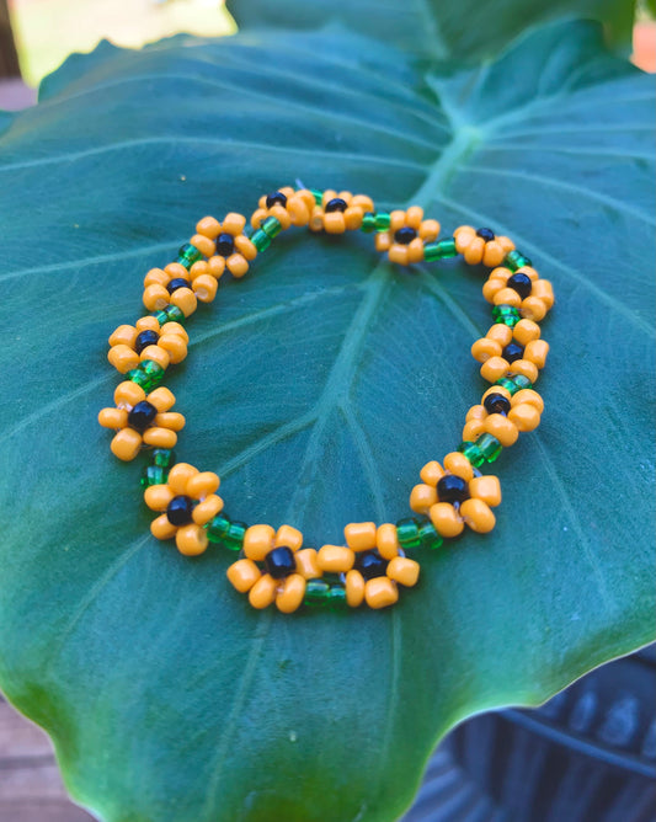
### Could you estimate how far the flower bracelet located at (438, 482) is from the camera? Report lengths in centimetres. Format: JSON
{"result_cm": 15.1}

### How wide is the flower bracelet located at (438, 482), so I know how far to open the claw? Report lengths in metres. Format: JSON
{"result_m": 0.063}

